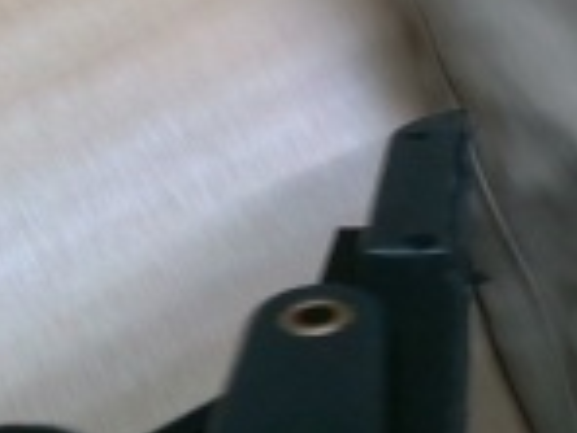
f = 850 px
Of point (407, 212) and point (500, 118), the one farther from the camera is point (500, 118).
The camera sees point (395, 138) at a depth of 9.6 centimeters.
The difference in camera distance, point (48, 189) minus point (243, 395), is 5.5 centimeters.
Seen from the camera, point (37, 111) lies at a depth of 12.2 centimeters.
Point (263, 282) appears at a camera distance of 11.5 centimeters.
The real-world distance between point (48, 189) and point (243, 395) is approximately 6.4 centimeters.
